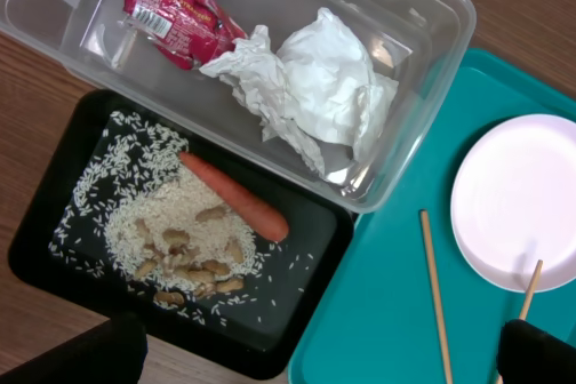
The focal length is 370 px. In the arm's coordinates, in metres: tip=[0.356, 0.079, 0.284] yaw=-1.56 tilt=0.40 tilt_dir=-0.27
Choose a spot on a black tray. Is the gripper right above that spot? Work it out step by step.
Black tray: pixel (311, 304)
Going straight down, the gripper lands at: (289, 215)
Offset right in the picture ≈ 0.022 m
Offset up in the picture ≈ -0.090 m
Picture right, in the arm's axes = (cos(yaw), sin(yaw)) = (cos(-1.56), sin(-1.56)) = (0.011, -1.000)
Picture up, in the arm's axes = (-sin(yaw), cos(yaw)) = (1.000, 0.011)
Move = offset right * picture right + offset up * picture up = 0.022 * (0.011, -1.000) + (-0.090) * (1.000, 0.011) = (-0.090, -0.023) m
New position = tip + move = (0.356, 0.079) + (-0.090, -0.023) = (0.266, 0.056) m
Distance to move = sqrt((-0.090)^2 + (-0.023)^2) = 0.093 m
Lined up (within 0.02 m)? 0.093 >= 0.02, so no
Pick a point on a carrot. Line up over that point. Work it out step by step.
Carrot: pixel (237, 199)
Going straight down, the gripper lands at: (289, 215)
Offset right in the picture ≈ -0.051 m
Offset up in the picture ≈ 0.018 m
Picture right, in the arm's axes = (cos(yaw), sin(yaw)) = (cos(-1.56), sin(-1.56)) = (0.011, -1.000)
Picture up, in the arm's axes = (-sin(yaw), cos(yaw)) = (1.000, 0.011)
Move = offset right * picture right + offset up * picture up = -0.051 * (0.011, -1.000) + 0.018 * (1.000, 0.011) = (0.017, 0.051) m
New position = tip + move = (0.356, 0.079) + (0.017, 0.051) = (0.373, 0.130) m
Distance to move = sqrt(0.017^2 + 0.051^2) = 0.054 m
Lined up before the move (within 0.02 m)? 0.054 >= 0.02, so no
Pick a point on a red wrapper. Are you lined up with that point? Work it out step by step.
Red wrapper: pixel (174, 16)
Going straight down, the gripper lands at: (289, 215)
Offset right in the picture ≈ -0.105 m
Offset up in the picture ≈ 0.183 m
Picture right, in the arm's axes = (cos(yaw), sin(yaw)) = (cos(-1.56), sin(-1.56)) = (0.011, -1.000)
Picture up, in the arm's axes = (-sin(yaw), cos(yaw)) = (1.000, 0.011)
Move = offset right * picture right + offset up * picture up = -0.105 * (0.011, -1.000) + 0.183 * (1.000, 0.011) = (0.182, 0.107) m
New position = tip + move = (0.356, 0.079) + (0.182, 0.107) = (0.538, 0.186) m
Distance to move = sqrt(0.182^2 + 0.107^2) = 0.211 m
Lined up (within 0.02 m)? 0.211 >= 0.02, so no
